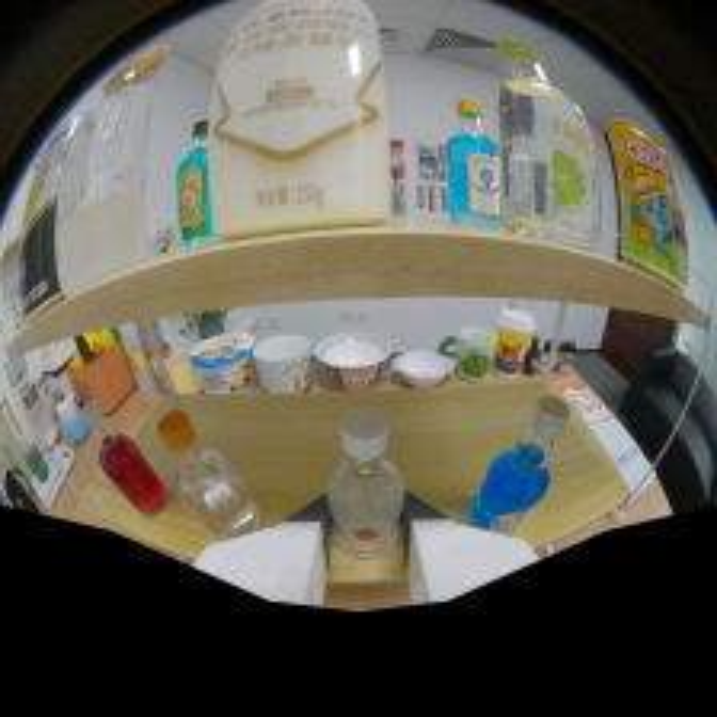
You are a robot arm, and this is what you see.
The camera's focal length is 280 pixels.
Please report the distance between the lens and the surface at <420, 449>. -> About 8.5 inches
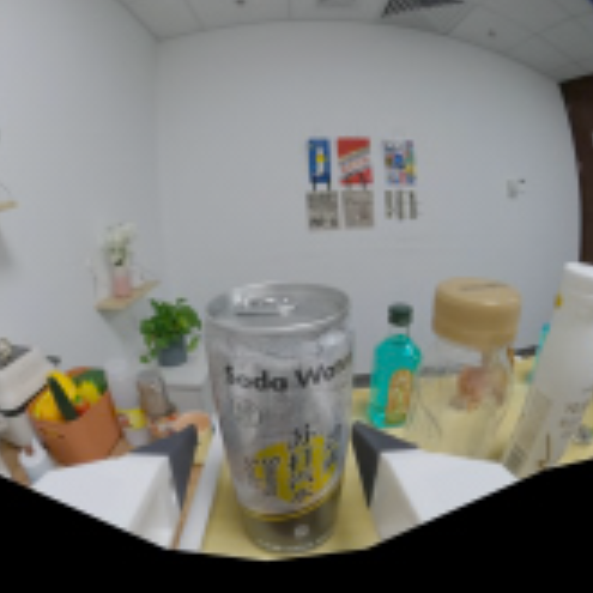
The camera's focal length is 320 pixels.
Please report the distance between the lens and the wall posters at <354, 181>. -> About 70.7 inches
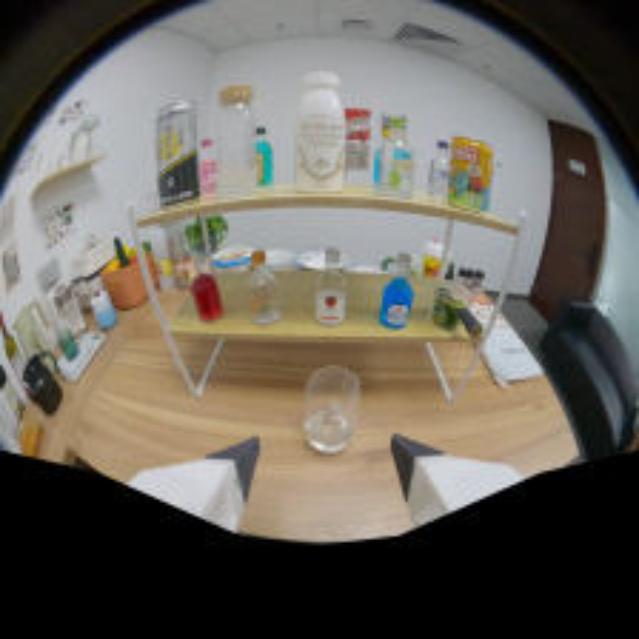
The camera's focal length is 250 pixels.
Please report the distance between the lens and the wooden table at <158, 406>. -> About 15.1 inches
